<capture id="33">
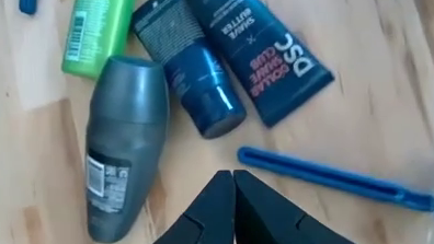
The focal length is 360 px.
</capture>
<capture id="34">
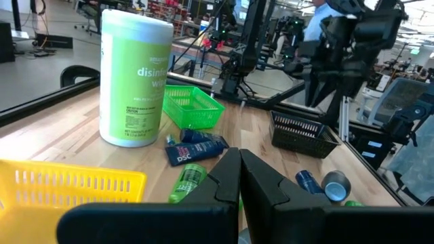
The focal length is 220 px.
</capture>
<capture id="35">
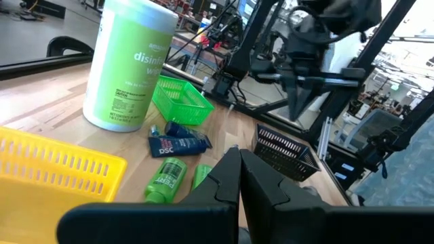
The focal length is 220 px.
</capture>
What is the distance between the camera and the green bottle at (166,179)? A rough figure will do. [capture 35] 30 centimetres.
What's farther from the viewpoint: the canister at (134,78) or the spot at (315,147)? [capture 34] The spot at (315,147).
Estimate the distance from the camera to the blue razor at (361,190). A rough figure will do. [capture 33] 18 centimetres.
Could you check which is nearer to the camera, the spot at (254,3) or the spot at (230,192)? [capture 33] The spot at (230,192).
